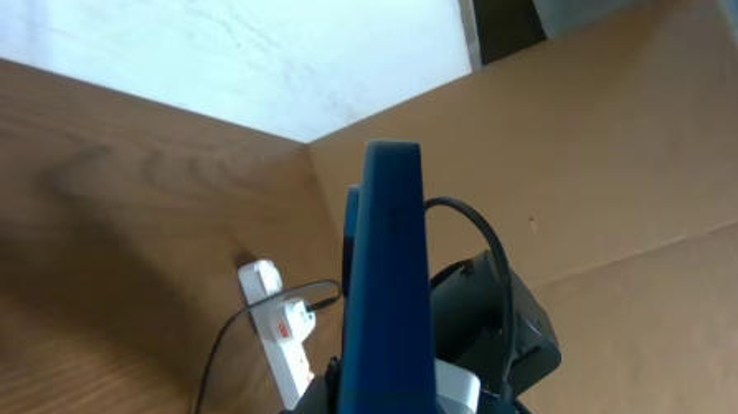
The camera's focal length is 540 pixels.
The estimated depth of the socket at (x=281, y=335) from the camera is 0.632 m.
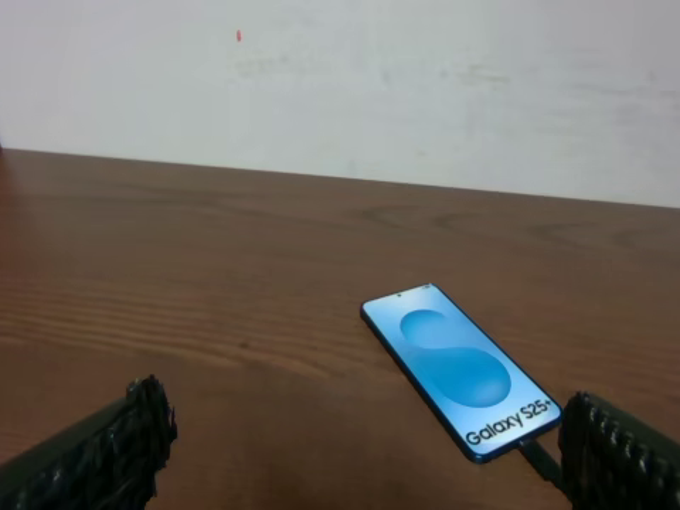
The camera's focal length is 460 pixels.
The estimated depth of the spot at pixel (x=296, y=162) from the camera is 0.622 m.
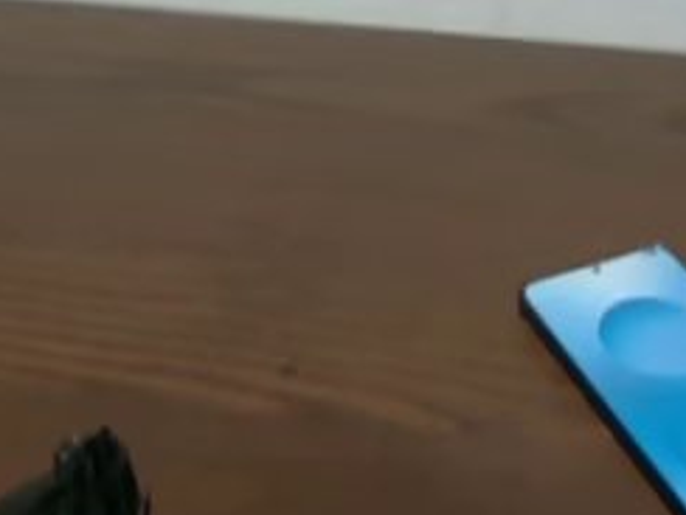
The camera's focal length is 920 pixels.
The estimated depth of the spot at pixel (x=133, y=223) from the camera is 0.443 m.
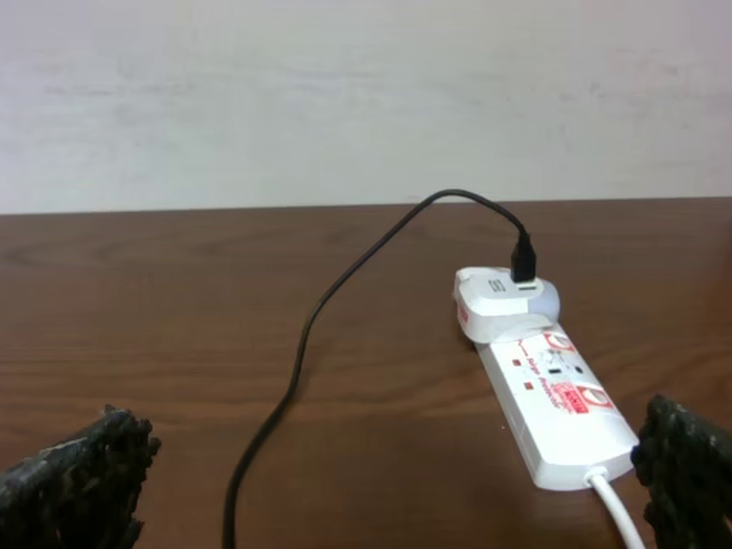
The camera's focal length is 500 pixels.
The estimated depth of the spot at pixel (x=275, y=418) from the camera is 0.320 m.
